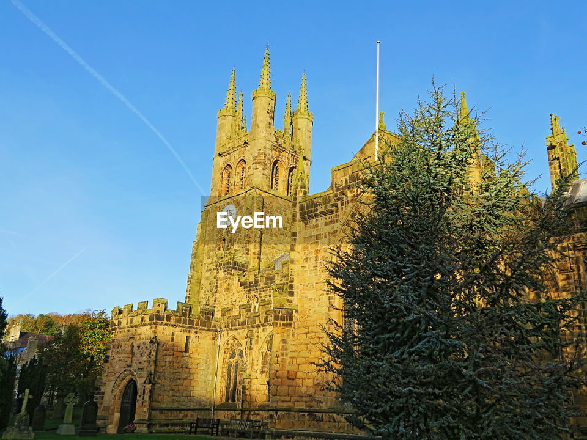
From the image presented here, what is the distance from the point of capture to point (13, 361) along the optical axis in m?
36.3

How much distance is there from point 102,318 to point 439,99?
45499 mm

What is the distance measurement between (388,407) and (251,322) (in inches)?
690

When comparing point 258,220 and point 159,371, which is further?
point 258,220

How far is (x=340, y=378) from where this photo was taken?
59.6ft

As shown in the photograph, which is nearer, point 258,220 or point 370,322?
point 370,322

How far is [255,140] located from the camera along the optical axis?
4749 cm

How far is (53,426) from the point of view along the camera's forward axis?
32.3 meters

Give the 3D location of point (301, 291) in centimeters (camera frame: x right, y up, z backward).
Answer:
(35, -295, -2051)

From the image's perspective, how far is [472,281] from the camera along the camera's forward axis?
37.2 ft

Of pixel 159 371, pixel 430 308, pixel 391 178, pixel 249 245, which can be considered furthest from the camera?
pixel 249 245

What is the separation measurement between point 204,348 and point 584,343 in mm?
20600

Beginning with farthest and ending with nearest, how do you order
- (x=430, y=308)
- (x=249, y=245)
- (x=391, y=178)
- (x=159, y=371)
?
(x=249, y=245)
(x=159, y=371)
(x=391, y=178)
(x=430, y=308)

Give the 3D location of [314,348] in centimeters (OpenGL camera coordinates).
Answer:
(82, -495, -1916)

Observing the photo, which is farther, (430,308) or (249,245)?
(249,245)

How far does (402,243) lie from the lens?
12130mm

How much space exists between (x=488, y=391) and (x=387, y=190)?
5426 millimetres

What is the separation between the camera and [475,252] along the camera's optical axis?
1208 centimetres

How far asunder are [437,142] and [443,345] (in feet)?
18.2

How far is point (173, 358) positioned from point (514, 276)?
862 inches

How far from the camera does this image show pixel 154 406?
26865 mm

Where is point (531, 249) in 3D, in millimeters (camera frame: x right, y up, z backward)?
(5621, -685, -11510)

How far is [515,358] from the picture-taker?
35.1 ft
